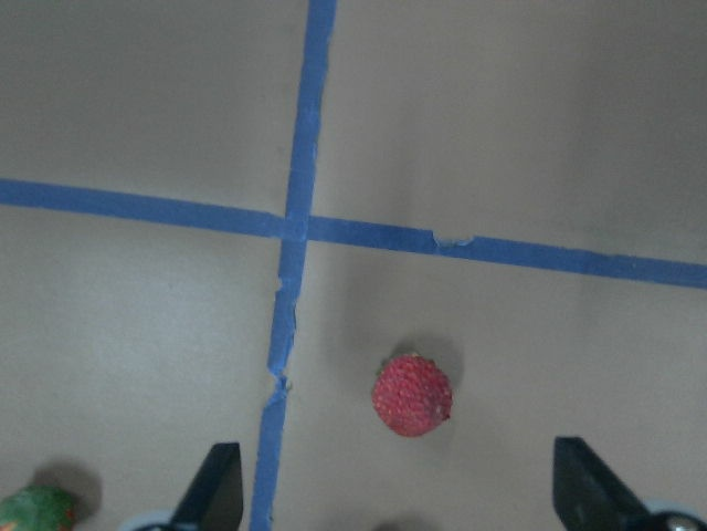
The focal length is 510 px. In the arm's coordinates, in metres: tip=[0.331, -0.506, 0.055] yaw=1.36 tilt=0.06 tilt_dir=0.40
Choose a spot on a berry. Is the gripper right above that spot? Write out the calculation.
Berry: pixel (411, 395)
Spot straight below the gripper: (386, 412)
Offset right in the picture: about 0.009 m
Offset up in the picture: about 0.007 m
Picture right, in the arm's axes = (cos(yaw), sin(yaw)) = (cos(1.36), sin(1.36)) = (0.209, 0.978)
Picture up, in the arm's axes = (-sin(yaw), cos(yaw)) = (-0.978, 0.209)
Move = offset right * picture right + offset up * picture up = 0.009 * (0.209, 0.978) + 0.007 * (-0.978, 0.209) = (-0.005, 0.010) m
Goal = tip + move = (0.331, -0.506) + (-0.005, 0.010) = (0.326, -0.496) m
Distance to move = sqrt((-0.005)^2 + 0.010^2) = 0.011 m
Lined up (within 0.02 m)? 0.011 < 0.02, so yes
